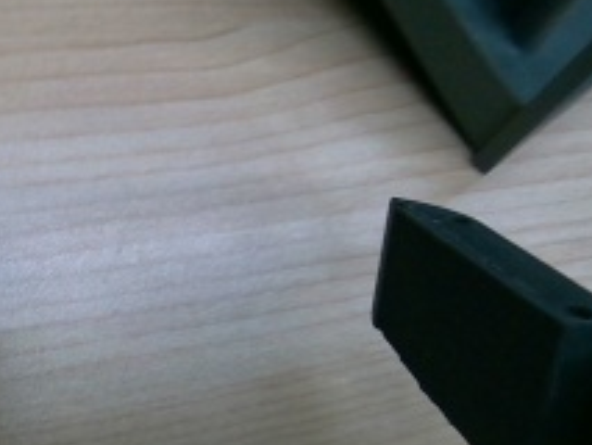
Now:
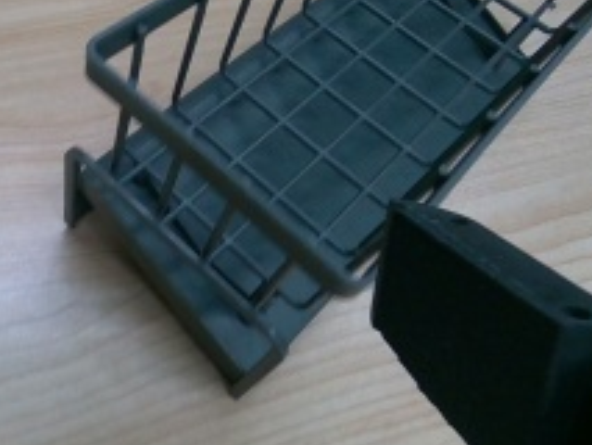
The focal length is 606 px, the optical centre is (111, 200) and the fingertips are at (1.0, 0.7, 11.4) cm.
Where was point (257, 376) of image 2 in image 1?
[532, 120]
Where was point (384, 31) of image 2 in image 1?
out of view
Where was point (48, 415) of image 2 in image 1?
[199, 159]
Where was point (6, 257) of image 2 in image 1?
out of view
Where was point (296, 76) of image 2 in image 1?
out of view
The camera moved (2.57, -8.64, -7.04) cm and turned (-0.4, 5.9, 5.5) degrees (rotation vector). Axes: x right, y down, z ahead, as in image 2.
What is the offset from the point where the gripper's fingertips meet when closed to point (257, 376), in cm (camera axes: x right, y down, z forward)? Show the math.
In image 1: (532, 120)
Lens distortion: small
Without the rotation = (532, 120) rotated by (0.4, -5.9, -5.5) degrees = (437, 86)
Shift in y = 86 - 376 = -290 px
Pixels from centre = 86 - 200 = -114 px
Depth = (focal length * move down - pixels from centre * move ahead) / shift = (606 * (-8.64) - (-114) * (-7.04)) / (-290) = (-5235.84 - 802.56) / (-290) = -6038.4 / (-290) = 20.8 cm
Right of the camera = (x - centre x) * depth / focal length = (257 - 111) * 20.8 / 606 = 5.0 cm
Down from the camera = (y - centre y) * depth / focal length = (376 - 200) * 20.8 / 606 = 6.0 cm
From the fingertips = (right, down, depth) - fingertips = (5.0, 6.0, 20.8) - (1.0, 0.7, 11.4) = (4.0, 5.3, 9.4) cm
Would the fingertips close on that exact spot? no
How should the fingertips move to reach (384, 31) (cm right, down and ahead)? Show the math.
In image 1: out of view, so can't triangulate
Depth by eye ≈ 30.4 cm
Right of the camera = (x - centre x) * depth / focal length = (384 - 111) * 30.4 / 606 = 13.7 cm
Down from the camera = (y - centre y) * depth / focal length = (31 - 200) * 30.4 / 606 = -8.5 cm
From the fingertips = (right, down, depth) - fingertips = (13.7, -8.5, 30.4) - (1.0, 0.7, 11.4) = (12.7, -9.2, 19.0) cm
Would the fingertips close on that exact spot? no
